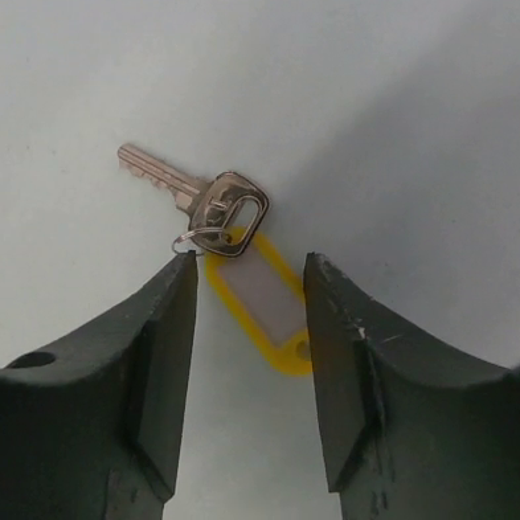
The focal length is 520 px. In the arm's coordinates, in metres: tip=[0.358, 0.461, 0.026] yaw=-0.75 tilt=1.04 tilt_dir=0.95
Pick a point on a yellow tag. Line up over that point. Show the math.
Yellow tag: pixel (262, 291)
Where the gripper would land: (255, 264)
Gap right in the picture ≈ 0.003 m
Gap up in the picture ≈ -0.009 m
Picture right, in the arm's axes = (cos(yaw), sin(yaw)) = (cos(-0.75), sin(-0.75)) = (0.732, -0.682)
Picture up, in the arm's axes = (-sin(yaw), cos(yaw)) = (0.682, 0.732)
Move = gap right · picture right + gap up · picture up = 0.003 · (0.732, -0.682) + (-0.009) · (0.682, 0.732) = (-0.004, -0.009) m
Goal = tip + move = (0.358, 0.461) + (-0.004, -0.009) = (0.354, 0.452) m
Distance to move = √((-0.004)² + (-0.009)²) = 0.010 m
Lined up before moving (within 0.02 m)? 0.010 < 0.02, so yes
